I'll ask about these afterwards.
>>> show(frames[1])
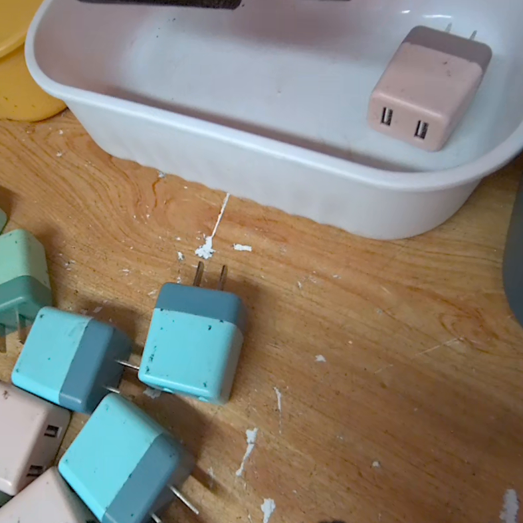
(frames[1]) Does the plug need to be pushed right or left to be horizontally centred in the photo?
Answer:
left
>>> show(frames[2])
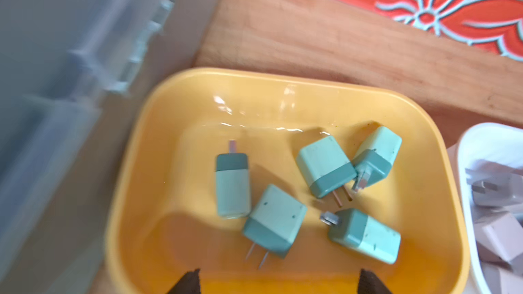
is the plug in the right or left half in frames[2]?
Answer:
right
